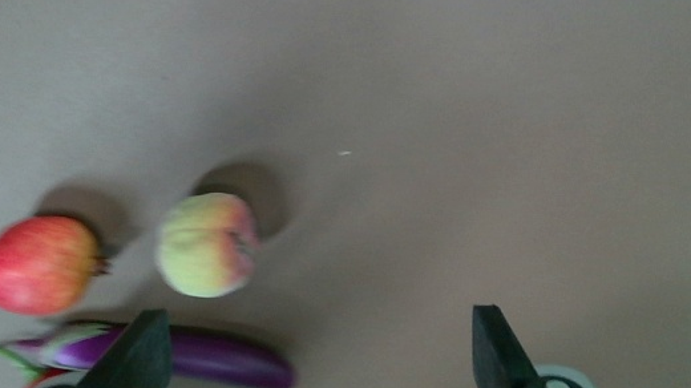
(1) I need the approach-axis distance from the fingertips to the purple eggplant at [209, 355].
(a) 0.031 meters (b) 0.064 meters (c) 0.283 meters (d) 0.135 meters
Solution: c
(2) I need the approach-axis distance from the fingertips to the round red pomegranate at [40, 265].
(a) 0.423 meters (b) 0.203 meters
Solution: b
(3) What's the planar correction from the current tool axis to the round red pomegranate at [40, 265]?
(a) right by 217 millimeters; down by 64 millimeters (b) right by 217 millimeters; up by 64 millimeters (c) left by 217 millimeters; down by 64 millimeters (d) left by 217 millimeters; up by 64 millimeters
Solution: c
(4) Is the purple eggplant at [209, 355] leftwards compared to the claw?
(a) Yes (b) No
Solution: a
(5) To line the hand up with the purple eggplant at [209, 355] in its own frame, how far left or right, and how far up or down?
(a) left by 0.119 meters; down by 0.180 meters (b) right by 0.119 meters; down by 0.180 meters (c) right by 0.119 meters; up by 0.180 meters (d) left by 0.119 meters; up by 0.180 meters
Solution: a
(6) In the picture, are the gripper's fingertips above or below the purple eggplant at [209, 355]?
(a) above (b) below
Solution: a
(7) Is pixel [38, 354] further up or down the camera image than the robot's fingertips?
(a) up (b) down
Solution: b
